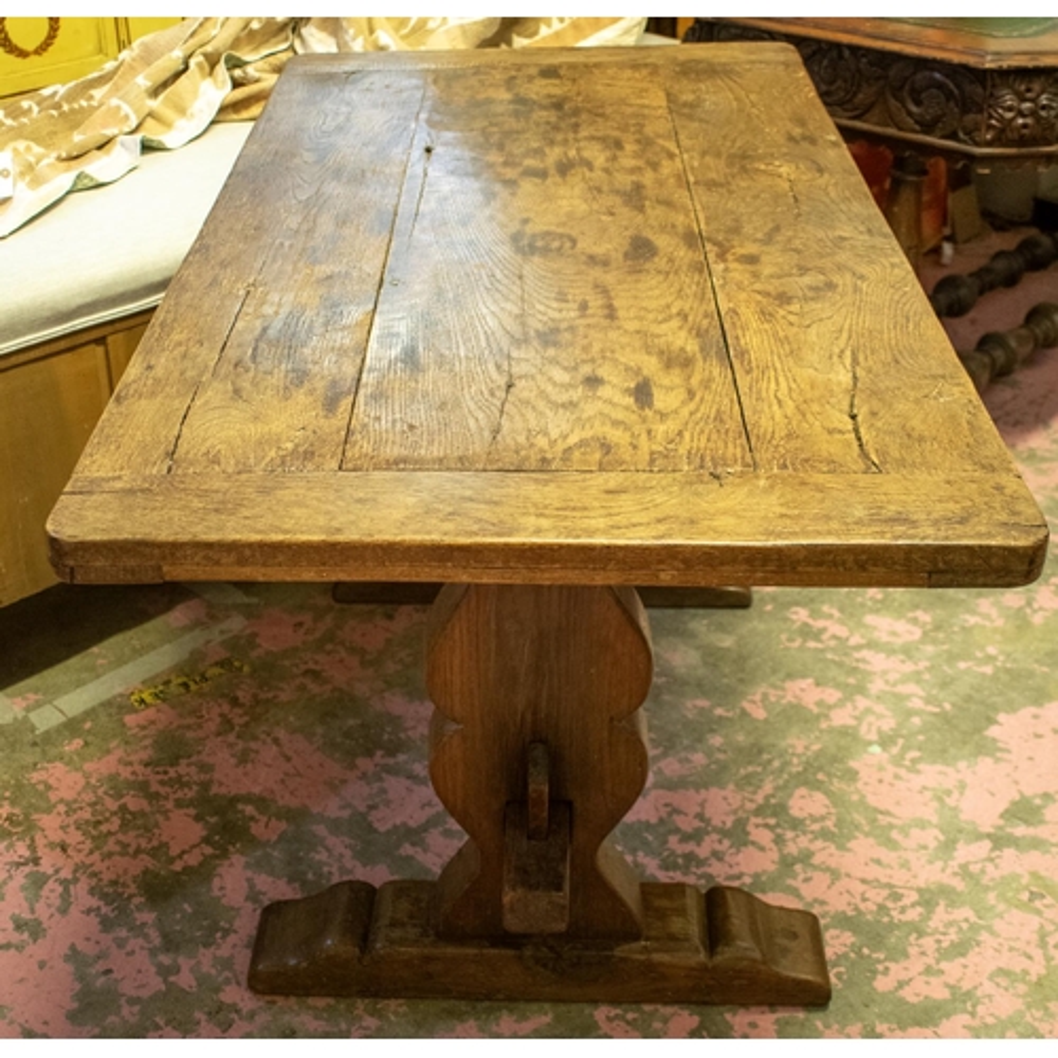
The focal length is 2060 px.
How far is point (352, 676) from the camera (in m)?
2.493
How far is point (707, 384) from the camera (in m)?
1.728
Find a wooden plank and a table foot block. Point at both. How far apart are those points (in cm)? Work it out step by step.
Wooden plank: pixel (557, 532), depth ≈ 154.1 cm
Table foot block: pixel (542, 968), depth ≈ 200.5 cm
Difference in the image plane ≈ 42.5 cm
Depth difference = 200.5 - 154.1 = 46.4 cm
Straight-line distance = sqrt(difference in the image plane^2 + depth difference^2) = sqrt(42.5^2 + 46.4^2) = 62.9 cm
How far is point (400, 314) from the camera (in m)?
1.848
